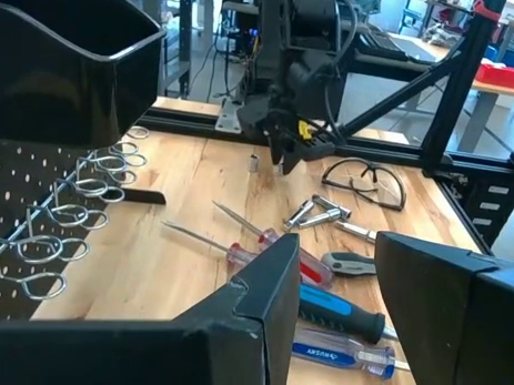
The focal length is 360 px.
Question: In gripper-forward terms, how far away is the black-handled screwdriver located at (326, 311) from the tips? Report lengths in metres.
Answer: About 0.208 metres.

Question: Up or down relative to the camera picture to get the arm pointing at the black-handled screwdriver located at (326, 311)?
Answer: Down.

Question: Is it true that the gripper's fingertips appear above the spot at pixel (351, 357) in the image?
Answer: Yes.

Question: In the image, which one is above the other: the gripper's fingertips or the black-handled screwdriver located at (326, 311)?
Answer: The gripper's fingertips.

